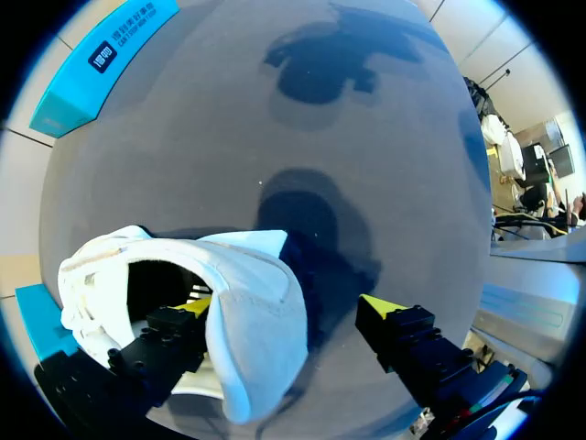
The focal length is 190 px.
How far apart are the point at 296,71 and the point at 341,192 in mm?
145

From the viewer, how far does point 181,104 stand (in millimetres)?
162

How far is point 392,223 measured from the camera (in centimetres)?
15.8

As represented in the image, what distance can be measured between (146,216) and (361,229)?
207 millimetres

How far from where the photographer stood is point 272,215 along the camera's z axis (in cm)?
15.8

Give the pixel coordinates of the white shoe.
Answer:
[256, 335]

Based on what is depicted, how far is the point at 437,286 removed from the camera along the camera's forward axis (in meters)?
0.155

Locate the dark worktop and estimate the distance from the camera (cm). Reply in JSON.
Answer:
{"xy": [302, 120], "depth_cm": 16.1}

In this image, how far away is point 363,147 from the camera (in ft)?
0.527

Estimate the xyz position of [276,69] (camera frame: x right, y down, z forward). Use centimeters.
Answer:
(-1.6, -17.3, 16.4)

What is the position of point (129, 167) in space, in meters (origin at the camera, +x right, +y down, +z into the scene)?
(-0.188, -0.067, 0.159)

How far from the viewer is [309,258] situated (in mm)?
157

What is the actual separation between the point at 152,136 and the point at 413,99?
0.311 metres

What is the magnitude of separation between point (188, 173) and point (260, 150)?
7.2cm

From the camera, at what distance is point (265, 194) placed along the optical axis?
15.8 centimetres

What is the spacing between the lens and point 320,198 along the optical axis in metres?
0.159
